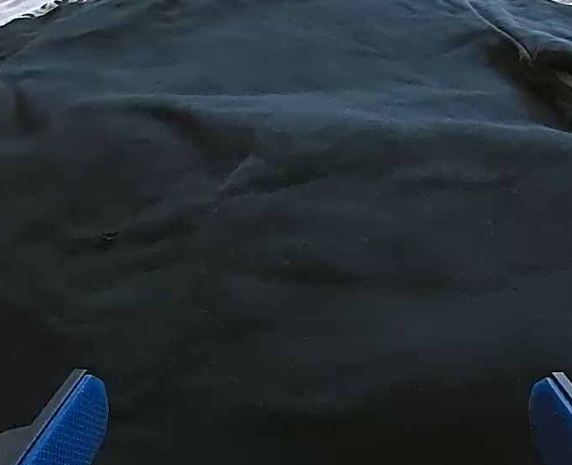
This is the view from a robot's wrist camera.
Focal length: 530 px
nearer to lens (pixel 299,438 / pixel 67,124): Pixel 299,438
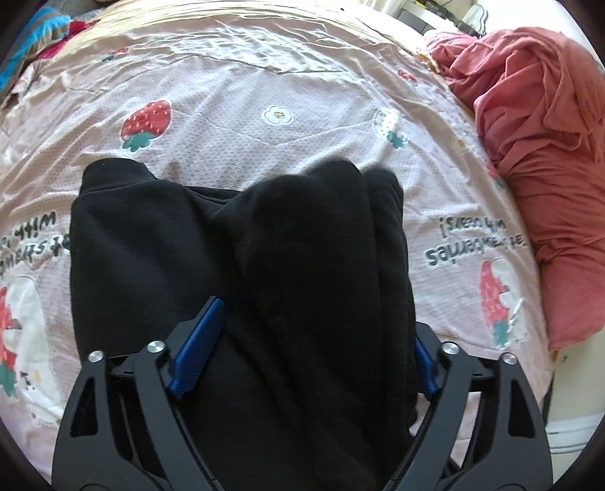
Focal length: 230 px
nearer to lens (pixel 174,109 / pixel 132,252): Pixel 132,252
